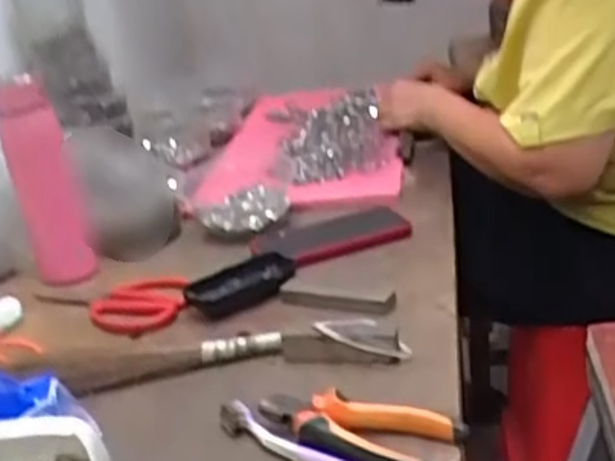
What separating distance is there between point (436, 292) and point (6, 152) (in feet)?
1.54

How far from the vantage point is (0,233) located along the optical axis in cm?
94.3

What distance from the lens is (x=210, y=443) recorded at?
24.68 inches

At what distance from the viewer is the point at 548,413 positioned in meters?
1.27

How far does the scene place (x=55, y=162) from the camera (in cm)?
91.7

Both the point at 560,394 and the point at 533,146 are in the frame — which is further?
the point at 560,394

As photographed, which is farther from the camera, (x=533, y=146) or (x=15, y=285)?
(x=533, y=146)

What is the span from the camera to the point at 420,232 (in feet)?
3.11

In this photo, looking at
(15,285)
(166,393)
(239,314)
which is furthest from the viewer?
(15,285)

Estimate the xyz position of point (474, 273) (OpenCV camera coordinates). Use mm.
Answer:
(278, 71, 1423)

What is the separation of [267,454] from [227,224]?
414 mm

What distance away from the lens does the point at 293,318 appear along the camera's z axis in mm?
789

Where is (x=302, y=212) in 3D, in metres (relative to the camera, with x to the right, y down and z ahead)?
(-0.006, -0.021, 1.009)

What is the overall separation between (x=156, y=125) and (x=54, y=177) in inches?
17.32

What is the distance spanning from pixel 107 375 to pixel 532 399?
2.473ft

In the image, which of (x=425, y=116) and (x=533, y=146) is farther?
(x=425, y=116)

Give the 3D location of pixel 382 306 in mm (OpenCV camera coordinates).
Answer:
(68, 69, 778)

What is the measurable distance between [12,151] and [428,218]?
1.491 feet

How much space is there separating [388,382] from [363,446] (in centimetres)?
13.3

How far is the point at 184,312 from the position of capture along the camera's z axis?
32.00 inches

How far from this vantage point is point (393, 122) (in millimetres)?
1320

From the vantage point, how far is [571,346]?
1.22 m

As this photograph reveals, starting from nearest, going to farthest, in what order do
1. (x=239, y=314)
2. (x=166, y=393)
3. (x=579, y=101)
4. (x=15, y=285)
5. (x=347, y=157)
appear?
(x=166, y=393)
(x=239, y=314)
(x=15, y=285)
(x=579, y=101)
(x=347, y=157)
